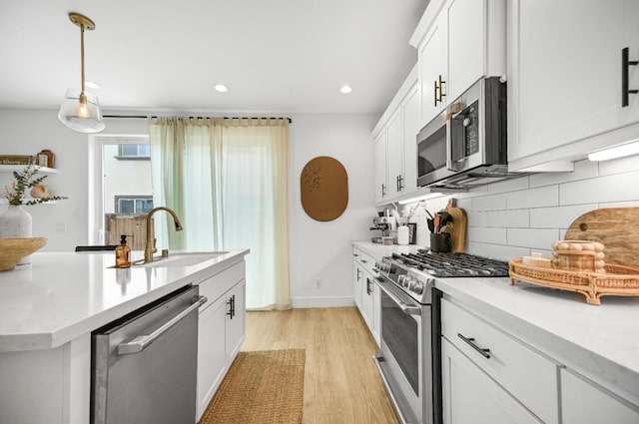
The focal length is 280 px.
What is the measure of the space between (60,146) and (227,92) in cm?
248

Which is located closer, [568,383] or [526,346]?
[568,383]

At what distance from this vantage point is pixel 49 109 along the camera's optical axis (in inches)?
145

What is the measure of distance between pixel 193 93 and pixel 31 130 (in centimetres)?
237

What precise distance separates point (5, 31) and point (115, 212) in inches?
88.1

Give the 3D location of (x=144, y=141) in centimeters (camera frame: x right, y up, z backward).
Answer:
(-240, 97, -386)

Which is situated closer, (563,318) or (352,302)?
(563,318)

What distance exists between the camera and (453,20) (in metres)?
1.47

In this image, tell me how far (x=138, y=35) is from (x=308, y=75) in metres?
1.48

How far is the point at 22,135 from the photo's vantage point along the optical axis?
367 cm

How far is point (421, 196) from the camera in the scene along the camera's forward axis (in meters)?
2.36

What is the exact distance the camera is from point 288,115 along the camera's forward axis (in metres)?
3.83

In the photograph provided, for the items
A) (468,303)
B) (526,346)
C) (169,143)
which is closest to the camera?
(526,346)

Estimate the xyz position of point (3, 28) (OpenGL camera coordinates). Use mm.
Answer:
(-2420, 1407, -2158)

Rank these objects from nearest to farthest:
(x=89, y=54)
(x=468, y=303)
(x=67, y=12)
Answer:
(x=468, y=303), (x=67, y=12), (x=89, y=54)

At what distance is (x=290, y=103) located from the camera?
11.6ft

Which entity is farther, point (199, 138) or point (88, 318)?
point (199, 138)

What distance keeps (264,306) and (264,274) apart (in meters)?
0.41

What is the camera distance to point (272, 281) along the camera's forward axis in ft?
12.0

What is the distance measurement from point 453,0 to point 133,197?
414 cm

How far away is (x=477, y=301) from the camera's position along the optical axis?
896 mm

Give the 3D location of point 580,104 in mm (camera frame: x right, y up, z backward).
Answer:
(784, 324, -846)

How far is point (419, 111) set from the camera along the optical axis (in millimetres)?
2000
